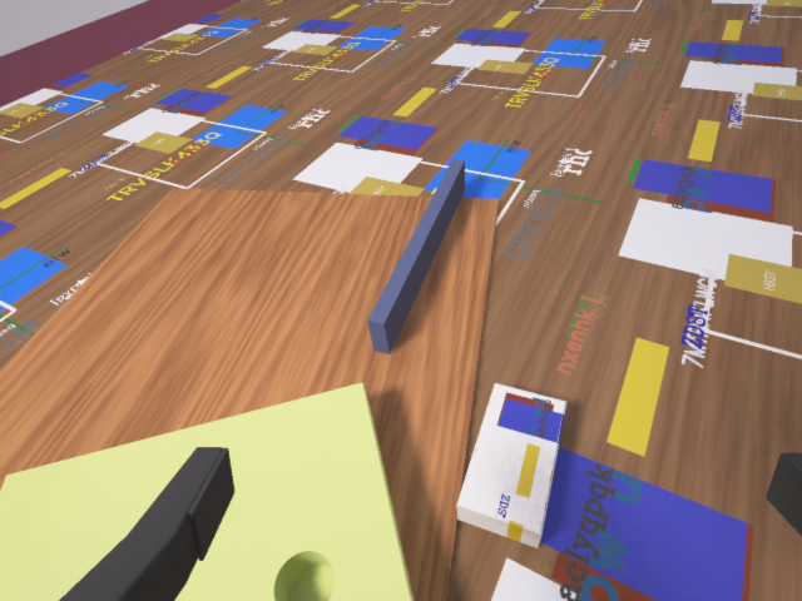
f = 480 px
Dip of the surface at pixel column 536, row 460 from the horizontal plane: 0°
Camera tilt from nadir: 45°
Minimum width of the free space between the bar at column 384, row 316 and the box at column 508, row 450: 5.6 centimetres
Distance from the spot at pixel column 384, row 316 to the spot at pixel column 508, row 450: 8.3 centimetres
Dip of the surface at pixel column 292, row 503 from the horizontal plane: 0°
